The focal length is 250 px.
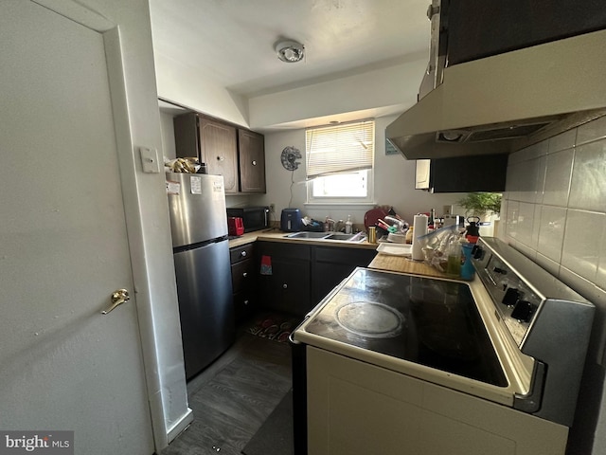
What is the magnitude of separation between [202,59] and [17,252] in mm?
1858

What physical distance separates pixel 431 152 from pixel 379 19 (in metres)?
1.01

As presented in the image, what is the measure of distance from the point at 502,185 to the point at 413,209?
134 cm

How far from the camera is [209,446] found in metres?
1.29

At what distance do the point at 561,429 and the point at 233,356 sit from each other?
6.36 ft

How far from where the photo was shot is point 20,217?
77 centimetres

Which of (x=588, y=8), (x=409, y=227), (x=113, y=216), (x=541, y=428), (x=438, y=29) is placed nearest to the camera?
(x=588, y=8)

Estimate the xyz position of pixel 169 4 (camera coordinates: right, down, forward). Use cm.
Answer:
(-75, -125, 138)

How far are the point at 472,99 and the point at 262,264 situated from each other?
2.29m

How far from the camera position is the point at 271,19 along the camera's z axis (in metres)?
1.51

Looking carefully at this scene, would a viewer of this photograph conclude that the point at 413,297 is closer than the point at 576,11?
No

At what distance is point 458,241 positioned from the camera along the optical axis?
128 centimetres

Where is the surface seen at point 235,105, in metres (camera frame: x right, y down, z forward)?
(-0.71, -1.28, 2.58)

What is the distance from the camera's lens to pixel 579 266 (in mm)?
563

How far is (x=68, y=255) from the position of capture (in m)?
0.89

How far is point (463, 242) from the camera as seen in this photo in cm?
125

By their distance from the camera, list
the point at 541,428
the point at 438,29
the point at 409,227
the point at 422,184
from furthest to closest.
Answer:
the point at 409,227 > the point at 422,184 > the point at 438,29 > the point at 541,428

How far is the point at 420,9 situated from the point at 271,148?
78.5 inches

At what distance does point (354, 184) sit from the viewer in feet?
9.20

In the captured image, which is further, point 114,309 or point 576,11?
point 114,309

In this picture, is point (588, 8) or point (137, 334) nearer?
point (588, 8)

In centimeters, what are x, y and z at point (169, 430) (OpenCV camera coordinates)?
(-71, 108, 131)

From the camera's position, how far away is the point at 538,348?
19.5 inches
